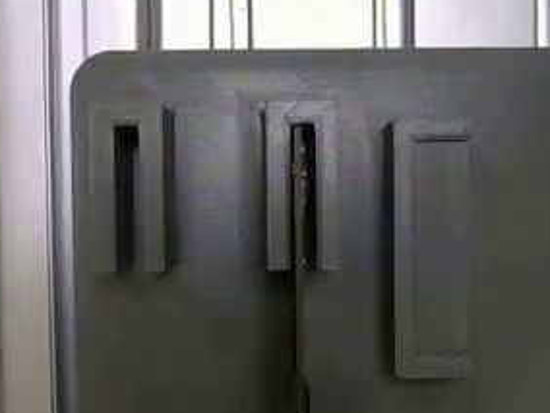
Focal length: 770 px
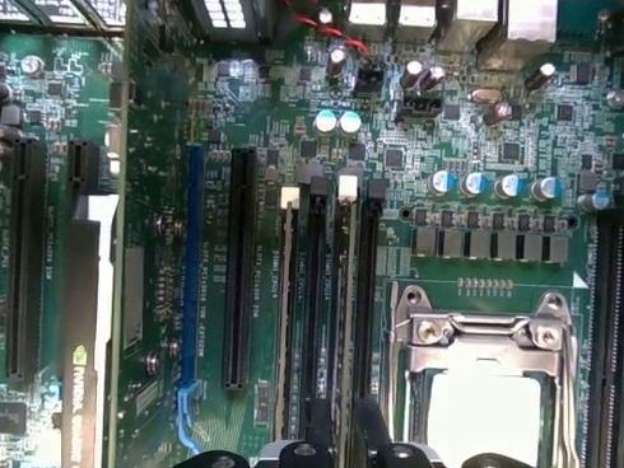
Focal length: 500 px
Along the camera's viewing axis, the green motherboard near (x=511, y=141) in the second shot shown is 20.0 centimeters out.
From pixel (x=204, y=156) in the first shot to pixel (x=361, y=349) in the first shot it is 5.8 centimeters.
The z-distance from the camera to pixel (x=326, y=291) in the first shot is 17.9 centimeters.
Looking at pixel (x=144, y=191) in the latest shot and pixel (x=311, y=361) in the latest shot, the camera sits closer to pixel (x=144, y=191) in the latest shot.
